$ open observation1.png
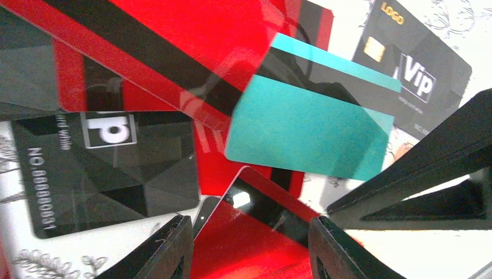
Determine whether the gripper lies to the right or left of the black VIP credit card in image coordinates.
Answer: right
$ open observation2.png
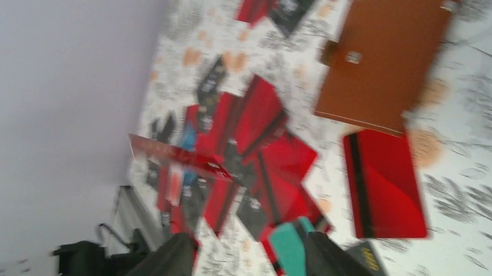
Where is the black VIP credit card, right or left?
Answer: right
